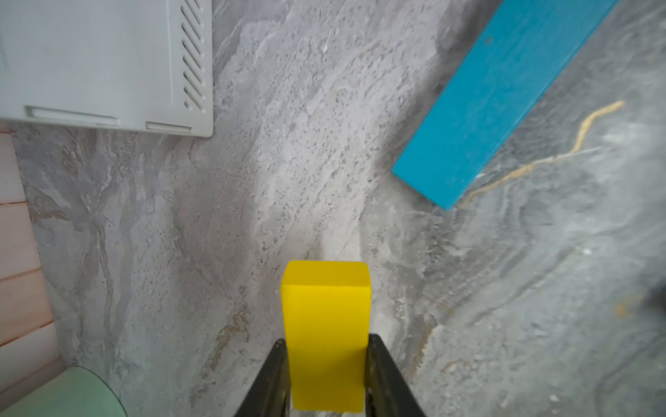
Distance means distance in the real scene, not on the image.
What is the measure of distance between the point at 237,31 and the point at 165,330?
0.689ft

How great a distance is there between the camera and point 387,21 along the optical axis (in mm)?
103

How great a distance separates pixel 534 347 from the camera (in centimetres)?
11.3

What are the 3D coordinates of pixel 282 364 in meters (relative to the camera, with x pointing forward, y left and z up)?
(0.079, 0.015, -0.047)

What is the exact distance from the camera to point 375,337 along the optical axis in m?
0.091

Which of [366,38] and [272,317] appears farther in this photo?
[272,317]

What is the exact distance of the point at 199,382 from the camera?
0.630 feet

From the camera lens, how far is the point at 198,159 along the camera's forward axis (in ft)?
0.481

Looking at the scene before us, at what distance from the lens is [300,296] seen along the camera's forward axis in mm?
77

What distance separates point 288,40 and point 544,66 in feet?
0.351

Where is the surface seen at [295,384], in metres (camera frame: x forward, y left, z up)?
(0.089, 0.012, -0.061)

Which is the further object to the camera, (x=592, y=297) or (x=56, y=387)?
(x=56, y=387)

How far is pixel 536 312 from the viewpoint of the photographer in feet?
0.360

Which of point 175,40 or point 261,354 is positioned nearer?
point 175,40

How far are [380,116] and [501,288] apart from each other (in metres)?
0.097

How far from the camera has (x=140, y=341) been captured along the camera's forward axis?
204 mm

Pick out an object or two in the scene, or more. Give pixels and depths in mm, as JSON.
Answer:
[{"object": "white organizer", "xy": [108, 65], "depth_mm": 84}]

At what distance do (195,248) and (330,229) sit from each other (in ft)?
0.330
